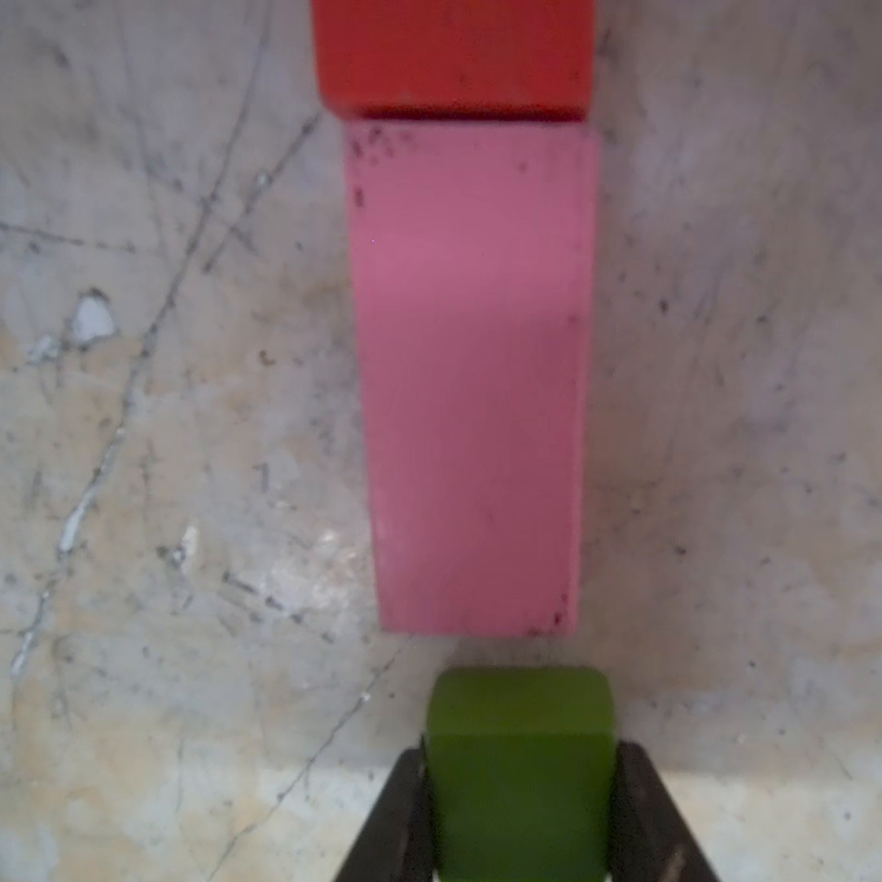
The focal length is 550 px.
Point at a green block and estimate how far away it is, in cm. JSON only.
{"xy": [519, 727], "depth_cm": 8.5}
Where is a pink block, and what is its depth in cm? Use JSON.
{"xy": [503, 506], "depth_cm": 7.4}
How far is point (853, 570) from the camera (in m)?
0.092
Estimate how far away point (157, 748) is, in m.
0.105
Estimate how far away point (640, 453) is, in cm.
8.7
